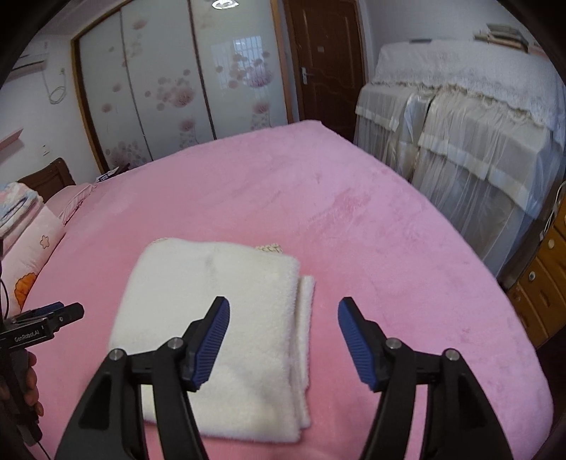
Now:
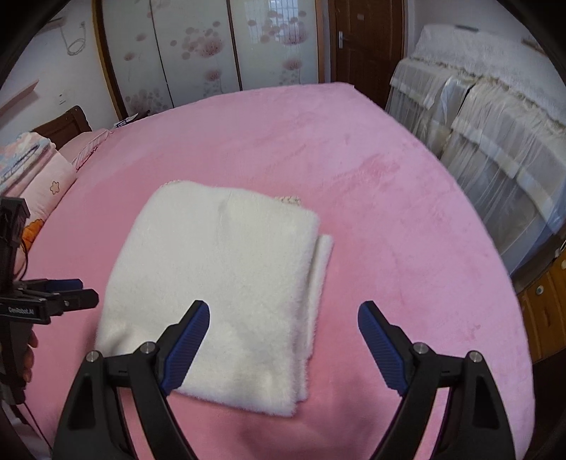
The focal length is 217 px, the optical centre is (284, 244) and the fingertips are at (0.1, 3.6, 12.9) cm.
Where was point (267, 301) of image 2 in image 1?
[260, 343]
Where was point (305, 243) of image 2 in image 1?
[287, 288]
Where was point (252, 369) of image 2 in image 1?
[254, 404]
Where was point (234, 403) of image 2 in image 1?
[242, 437]
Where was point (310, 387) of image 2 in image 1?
[312, 414]
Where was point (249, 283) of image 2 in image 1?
[241, 329]
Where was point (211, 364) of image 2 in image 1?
[217, 404]
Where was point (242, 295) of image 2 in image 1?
[236, 340]
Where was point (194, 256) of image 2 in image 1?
[190, 308]
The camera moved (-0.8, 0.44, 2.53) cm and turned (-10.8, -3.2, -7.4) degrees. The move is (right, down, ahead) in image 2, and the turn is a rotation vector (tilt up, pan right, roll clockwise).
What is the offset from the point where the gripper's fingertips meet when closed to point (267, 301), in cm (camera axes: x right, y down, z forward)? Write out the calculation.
Same point in image 1: (260, 343)
Lens distortion: small
With the camera's turn undone = (260, 343) rotated by (10.8, 3.2, 7.4) degrees = (264, 294)
Parallax in y = 294 - 301 = -7 px, too small to triangulate
Depth ≈ 22.2 cm
Right of the camera ≈ -1.7 cm
Down from the camera ≈ 6.0 cm
From the fingertips = (right, down, depth) - fingertips = (-1.7, 6.0, 22.2) - (0.1, 3.6, 12.9) = (-1.8, 2.4, 9.3) cm
Between the fingers? no
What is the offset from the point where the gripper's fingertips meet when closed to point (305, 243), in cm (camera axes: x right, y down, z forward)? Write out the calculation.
Same point in image 1: (287, 288)
Lens distortion: small
With the camera's turn undone = (287, 288) rotated by (10.8, 3.2, 7.4) degrees = (296, 247)
Parallax in x = 296 - 305 = -9 px, too small to triangulate
Depth ≈ 26.9 cm
Right of the camera = (x - centre x) * depth / focal length = (305 - 284) * 26.9 / 217 = 2.6 cm
Down from the camera = (y - centre y) * depth / focal length = (243 - 244) * 26.9 / 217 = -0.1 cm
From the fingertips = (right, down, depth) - fingertips = (2.6, -0.1, 26.9) - (0.1, 3.6, 12.9) = (2.5, -3.7, 14.0) cm
Between the fingers? no
